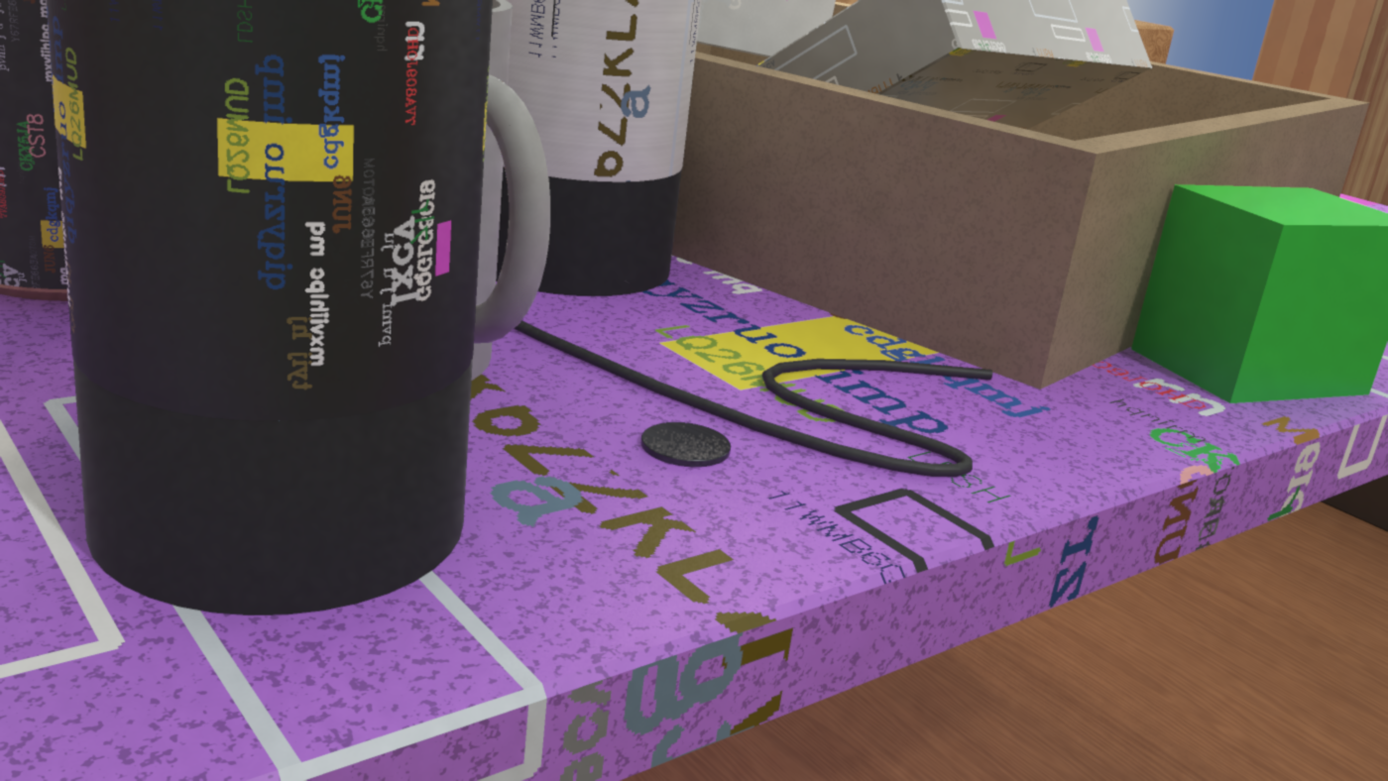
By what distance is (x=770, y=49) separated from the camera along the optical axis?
22.39 inches

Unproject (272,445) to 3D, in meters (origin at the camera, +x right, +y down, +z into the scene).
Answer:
(-0.074, 0.010, 0.223)

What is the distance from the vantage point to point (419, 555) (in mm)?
252

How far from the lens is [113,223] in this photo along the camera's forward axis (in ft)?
0.694

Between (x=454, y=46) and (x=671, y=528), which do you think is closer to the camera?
(x=454, y=46)

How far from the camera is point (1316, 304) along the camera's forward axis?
404 millimetres

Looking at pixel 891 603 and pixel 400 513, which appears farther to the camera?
pixel 891 603

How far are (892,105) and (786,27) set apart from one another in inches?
6.88

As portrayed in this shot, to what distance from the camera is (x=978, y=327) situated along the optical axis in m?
0.408

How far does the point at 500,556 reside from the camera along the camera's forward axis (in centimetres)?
26.6

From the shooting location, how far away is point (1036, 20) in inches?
19.63

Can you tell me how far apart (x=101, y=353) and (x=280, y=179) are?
0.050 m

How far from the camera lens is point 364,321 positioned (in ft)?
0.728

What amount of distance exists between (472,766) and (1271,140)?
41.2 cm

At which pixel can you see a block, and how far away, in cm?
[1268, 293], 39.4 cm

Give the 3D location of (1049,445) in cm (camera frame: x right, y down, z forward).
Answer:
(10.0, 1.6, 35.7)

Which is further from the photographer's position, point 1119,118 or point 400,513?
point 1119,118

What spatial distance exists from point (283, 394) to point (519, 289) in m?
0.092

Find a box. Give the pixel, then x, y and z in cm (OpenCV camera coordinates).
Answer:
(975, 54), at (10.2, -12.2, 45.7)
